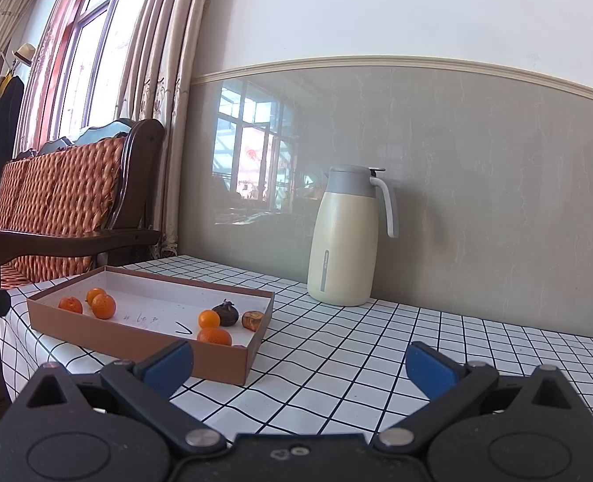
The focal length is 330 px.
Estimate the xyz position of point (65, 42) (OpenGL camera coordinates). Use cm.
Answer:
(-164.0, 146.4, -159.6)

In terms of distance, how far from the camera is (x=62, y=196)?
3.237 feet

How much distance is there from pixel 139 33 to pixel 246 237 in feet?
2.915

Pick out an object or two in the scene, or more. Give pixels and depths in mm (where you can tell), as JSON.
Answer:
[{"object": "wooden sofa", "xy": [53, 204], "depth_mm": 1016}, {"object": "cream thermos jug", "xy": [346, 236], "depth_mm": 632}, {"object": "brown cut fruit", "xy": [252, 319]}, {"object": "dark shrivelled fruit", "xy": [224, 313], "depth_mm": 483}, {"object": "shallow brown cardboard tray", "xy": [132, 336], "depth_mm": 334}]

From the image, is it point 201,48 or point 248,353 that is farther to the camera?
point 201,48

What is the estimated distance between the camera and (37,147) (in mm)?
1597

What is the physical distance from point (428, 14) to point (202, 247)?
3.071 ft

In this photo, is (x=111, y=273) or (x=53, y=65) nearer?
(x=111, y=273)

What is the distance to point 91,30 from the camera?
1557 mm

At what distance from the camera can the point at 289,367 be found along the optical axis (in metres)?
0.390

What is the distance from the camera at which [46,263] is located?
3.098 feet

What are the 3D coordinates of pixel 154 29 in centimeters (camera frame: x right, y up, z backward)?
(-50.5, 76.9, -92.6)

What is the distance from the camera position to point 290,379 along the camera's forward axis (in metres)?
0.360

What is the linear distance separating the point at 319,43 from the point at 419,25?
27.8 cm

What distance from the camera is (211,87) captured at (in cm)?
93.8

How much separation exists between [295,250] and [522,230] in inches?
21.84

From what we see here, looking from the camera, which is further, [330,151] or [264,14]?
[264,14]

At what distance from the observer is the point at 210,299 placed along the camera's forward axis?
544 millimetres
